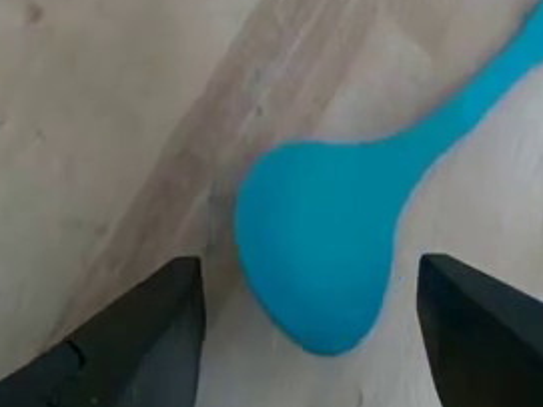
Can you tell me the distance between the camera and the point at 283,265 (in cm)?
11.2

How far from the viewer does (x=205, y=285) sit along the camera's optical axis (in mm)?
110

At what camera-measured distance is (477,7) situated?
0.174 metres

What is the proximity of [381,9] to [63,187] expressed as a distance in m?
0.090

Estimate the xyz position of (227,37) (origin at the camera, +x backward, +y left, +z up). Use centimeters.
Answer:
(-12.5, 0.9, 3.3)

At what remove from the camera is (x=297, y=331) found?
4.34 inches

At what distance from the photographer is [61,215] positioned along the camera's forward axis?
0.099 m

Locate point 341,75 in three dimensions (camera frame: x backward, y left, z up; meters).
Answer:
(-0.140, -0.015, 0.028)

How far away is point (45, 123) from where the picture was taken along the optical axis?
0.333 ft

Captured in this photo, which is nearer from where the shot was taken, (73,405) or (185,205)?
(73,405)

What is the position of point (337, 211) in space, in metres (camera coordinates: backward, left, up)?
(-0.123, -0.012, -0.001)

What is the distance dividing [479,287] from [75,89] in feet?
0.229

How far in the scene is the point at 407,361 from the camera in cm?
13.0

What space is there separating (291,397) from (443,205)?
58 millimetres

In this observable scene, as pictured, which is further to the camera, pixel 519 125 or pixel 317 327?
pixel 519 125

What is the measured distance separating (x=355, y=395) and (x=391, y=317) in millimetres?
18

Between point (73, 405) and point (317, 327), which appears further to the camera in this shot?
point (317, 327)

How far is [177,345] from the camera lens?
86 mm

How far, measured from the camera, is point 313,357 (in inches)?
4.65

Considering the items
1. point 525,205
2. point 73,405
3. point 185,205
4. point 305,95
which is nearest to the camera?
point 73,405

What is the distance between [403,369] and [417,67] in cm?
7.0

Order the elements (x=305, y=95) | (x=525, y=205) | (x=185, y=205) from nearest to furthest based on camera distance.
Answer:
1. (x=185, y=205)
2. (x=305, y=95)
3. (x=525, y=205)
